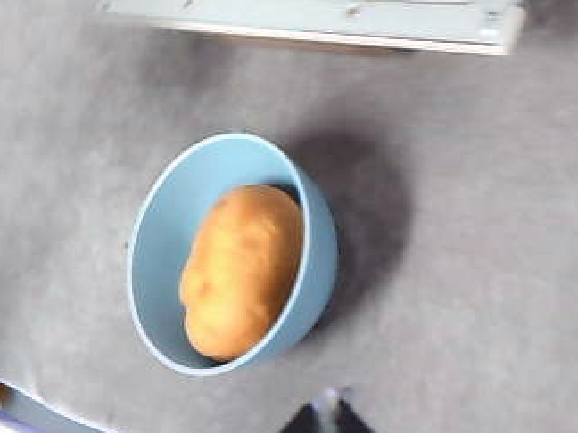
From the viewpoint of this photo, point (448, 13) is 326 mm away.
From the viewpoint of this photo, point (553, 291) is 344 mm away.
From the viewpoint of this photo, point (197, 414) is 454 mm away.
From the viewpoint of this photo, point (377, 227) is 410 mm away.
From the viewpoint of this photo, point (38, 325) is 562 mm away.
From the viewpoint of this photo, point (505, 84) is 383 mm away.
